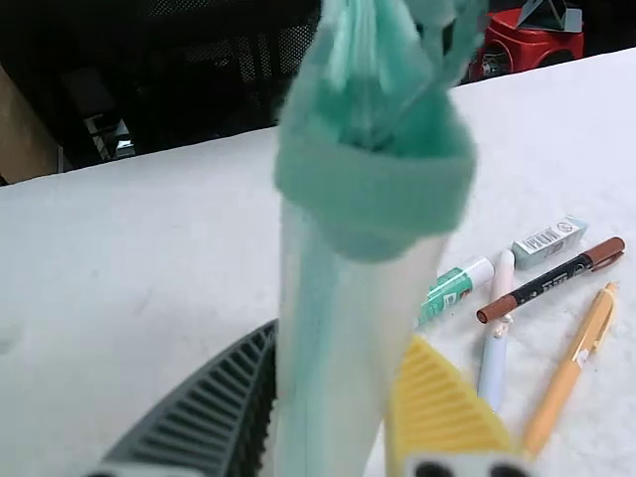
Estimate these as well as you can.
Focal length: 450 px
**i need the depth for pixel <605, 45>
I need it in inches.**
59

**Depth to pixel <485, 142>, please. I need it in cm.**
44

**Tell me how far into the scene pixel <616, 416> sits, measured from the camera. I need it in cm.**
24

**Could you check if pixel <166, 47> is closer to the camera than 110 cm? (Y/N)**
Y

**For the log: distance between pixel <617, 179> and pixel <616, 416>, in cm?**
23

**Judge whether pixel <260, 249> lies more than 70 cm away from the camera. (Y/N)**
N

